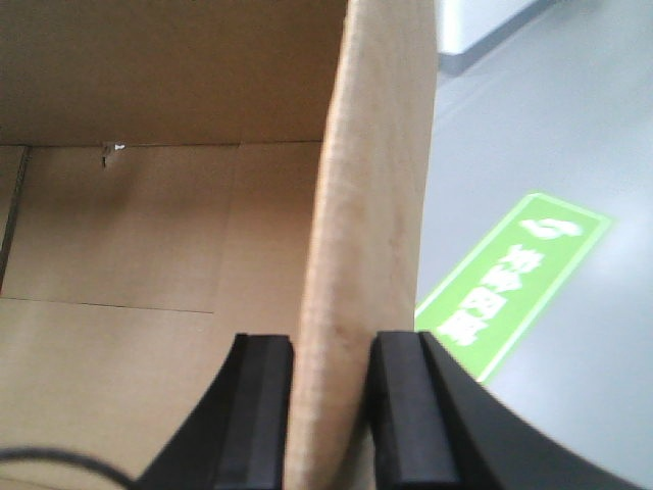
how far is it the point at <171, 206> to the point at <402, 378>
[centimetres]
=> approximately 32.5 centimeters
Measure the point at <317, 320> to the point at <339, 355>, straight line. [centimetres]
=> approximately 0.8 centimeters
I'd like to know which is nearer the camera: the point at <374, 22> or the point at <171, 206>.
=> the point at <374, 22>
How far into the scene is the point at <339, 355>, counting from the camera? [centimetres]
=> approximately 9.3 centimeters
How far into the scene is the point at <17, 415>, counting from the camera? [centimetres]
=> approximately 35.0 centimeters
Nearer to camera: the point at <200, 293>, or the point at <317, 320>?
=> the point at <317, 320>
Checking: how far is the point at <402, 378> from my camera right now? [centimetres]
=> approximately 9.3 centimeters
